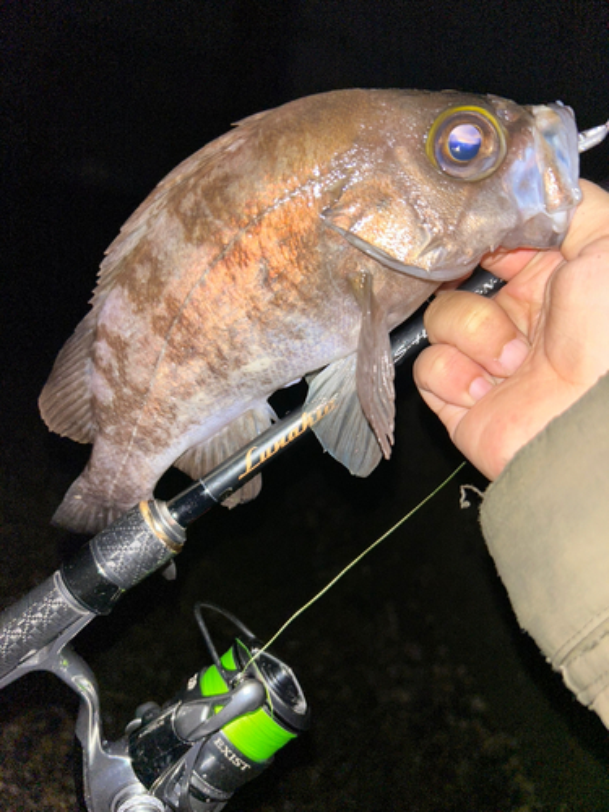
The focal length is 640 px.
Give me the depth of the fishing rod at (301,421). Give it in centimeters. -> Approximately 24.8 cm.
